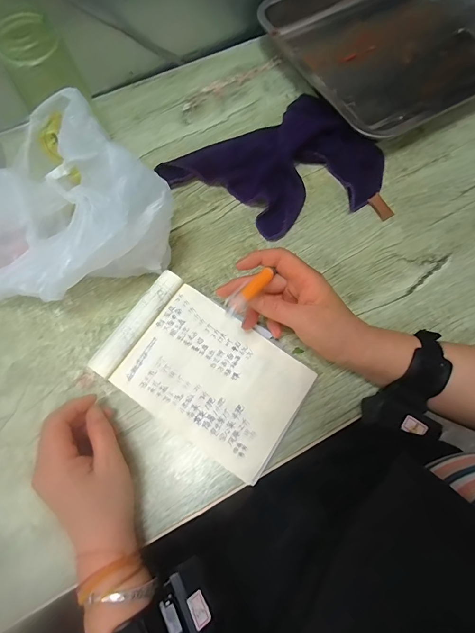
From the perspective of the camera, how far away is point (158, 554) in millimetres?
414

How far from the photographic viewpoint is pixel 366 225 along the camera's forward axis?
0.44 m

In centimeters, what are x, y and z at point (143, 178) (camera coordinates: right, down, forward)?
(-8.2, -12.1, 30.8)

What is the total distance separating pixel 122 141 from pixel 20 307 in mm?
259

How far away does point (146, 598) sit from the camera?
27.5 centimetres

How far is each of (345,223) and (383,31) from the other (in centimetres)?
36.8

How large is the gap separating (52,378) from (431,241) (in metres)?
0.47

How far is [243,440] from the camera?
347 mm

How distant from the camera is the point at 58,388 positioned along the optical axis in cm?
37.2

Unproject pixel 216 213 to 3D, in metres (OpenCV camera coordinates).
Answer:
(-0.027, -0.130, 0.445)

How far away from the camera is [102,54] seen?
0.47 m

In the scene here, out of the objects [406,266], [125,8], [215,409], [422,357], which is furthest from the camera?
[125,8]

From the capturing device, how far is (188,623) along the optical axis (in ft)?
0.94

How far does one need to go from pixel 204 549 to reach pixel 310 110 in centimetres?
56.5

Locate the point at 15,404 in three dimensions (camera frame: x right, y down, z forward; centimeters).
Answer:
(-23.2, 9.2, 36.7)

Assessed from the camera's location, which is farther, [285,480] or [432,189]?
[432,189]

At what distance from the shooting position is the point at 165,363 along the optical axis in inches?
14.26

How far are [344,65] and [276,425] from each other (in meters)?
0.57

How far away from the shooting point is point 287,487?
0.39 m

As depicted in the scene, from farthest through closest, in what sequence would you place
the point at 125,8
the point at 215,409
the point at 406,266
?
the point at 125,8, the point at 406,266, the point at 215,409

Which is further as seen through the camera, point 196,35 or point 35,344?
point 196,35

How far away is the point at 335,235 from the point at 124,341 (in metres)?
0.28

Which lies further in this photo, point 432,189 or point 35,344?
point 432,189
